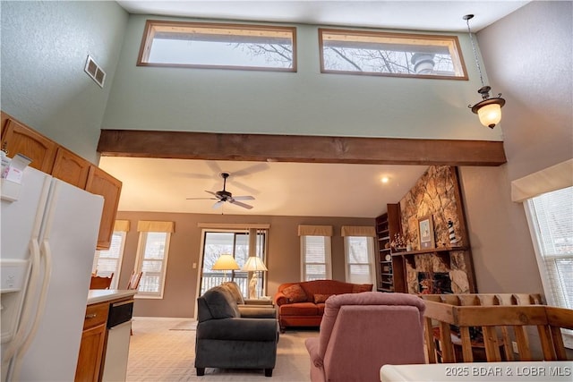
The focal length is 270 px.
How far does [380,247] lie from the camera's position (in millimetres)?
6945

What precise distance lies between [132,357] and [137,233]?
147 inches

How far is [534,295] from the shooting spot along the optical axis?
2.66m

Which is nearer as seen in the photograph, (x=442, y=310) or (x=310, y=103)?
(x=442, y=310)

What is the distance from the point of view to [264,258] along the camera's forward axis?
6.73 metres

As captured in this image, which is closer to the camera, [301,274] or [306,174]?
[306,174]

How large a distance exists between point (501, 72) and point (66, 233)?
4.79 m

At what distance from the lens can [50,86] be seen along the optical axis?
243 cm

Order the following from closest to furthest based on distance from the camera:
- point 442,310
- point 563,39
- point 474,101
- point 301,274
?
point 442,310 < point 563,39 < point 474,101 < point 301,274

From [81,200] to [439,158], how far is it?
141 inches

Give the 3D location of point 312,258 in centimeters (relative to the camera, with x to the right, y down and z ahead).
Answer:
(66, 174, 688)

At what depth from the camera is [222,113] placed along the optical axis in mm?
3277

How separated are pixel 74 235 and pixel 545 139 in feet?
13.8

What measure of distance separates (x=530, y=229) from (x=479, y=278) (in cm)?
106

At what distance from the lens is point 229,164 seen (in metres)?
4.67

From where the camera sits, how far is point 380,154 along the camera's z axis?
127 inches

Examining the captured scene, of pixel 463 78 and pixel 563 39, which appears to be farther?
pixel 463 78

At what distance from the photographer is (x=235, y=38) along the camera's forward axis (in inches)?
152

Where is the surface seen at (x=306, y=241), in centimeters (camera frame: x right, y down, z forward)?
(53, 133, 694)

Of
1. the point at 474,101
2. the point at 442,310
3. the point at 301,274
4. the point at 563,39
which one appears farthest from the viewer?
the point at 301,274

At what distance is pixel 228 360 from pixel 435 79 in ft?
14.7

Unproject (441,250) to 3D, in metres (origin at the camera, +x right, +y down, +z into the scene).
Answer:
(2.37, 0.90, 4.06)

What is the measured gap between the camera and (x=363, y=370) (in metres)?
2.04
